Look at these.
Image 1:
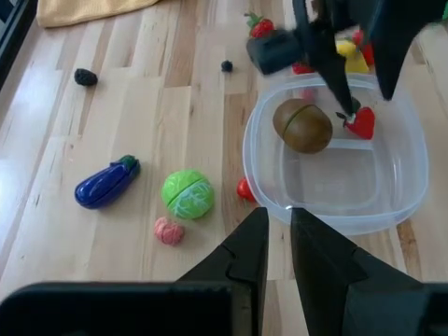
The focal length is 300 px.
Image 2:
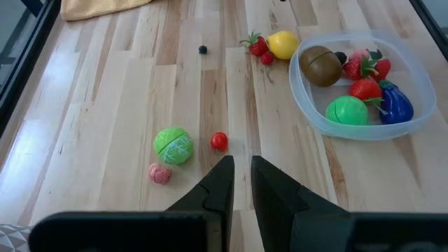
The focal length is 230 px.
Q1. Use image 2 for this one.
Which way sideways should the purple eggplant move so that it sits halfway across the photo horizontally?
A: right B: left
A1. B

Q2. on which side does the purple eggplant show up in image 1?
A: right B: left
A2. B

